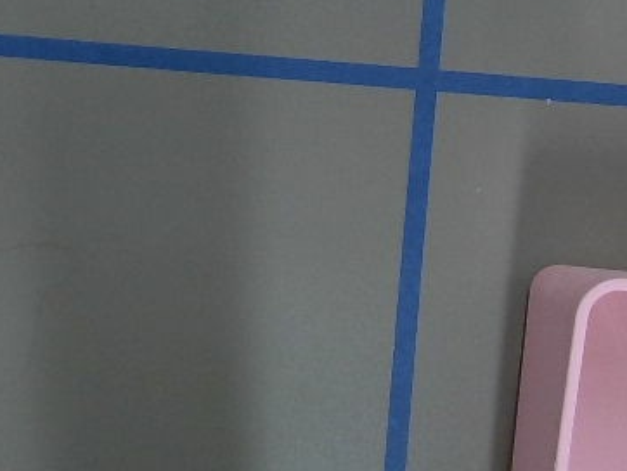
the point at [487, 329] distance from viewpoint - 14.7 in.
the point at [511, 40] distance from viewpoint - 14.1 in.
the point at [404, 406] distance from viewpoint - 14.9 in.
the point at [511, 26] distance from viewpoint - 14.1 in.
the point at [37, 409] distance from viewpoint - 15.1 in.
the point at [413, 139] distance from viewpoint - 14.4 in.
